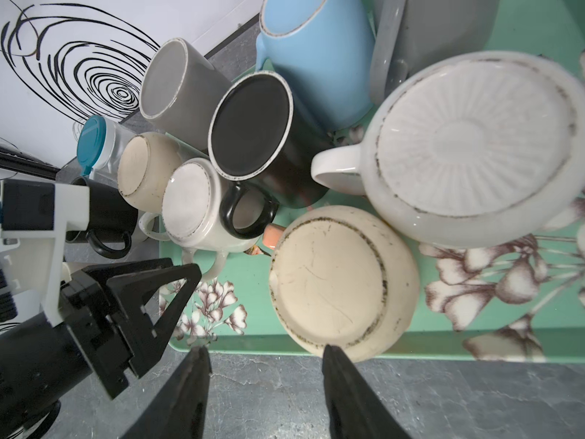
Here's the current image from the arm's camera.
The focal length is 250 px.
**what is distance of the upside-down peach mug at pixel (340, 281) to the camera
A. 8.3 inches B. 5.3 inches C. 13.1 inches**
B

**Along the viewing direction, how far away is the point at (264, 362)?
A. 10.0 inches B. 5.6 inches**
A

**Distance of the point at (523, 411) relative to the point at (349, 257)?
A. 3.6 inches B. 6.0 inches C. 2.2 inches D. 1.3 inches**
B

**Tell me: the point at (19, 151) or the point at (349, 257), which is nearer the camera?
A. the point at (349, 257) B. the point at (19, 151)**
A

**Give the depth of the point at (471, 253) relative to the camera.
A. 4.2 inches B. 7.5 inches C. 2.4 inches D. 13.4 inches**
B

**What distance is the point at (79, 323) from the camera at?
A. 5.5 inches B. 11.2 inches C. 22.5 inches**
A

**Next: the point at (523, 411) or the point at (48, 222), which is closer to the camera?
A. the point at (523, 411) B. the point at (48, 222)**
B

